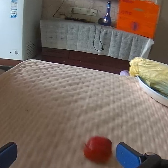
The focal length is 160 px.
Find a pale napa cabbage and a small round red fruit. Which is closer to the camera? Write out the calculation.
Pale napa cabbage: pixel (163, 79), depth ≈ 33.8 cm
Small round red fruit: pixel (98, 149), depth ≈ 18.9 cm
Compare the depths: 18.9 < 33.8
Answer: small round red fruit
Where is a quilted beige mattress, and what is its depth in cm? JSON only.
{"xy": [59, 105], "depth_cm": 29.0}
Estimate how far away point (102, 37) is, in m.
1.510
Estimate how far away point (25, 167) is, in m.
0.176
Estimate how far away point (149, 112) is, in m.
0.305
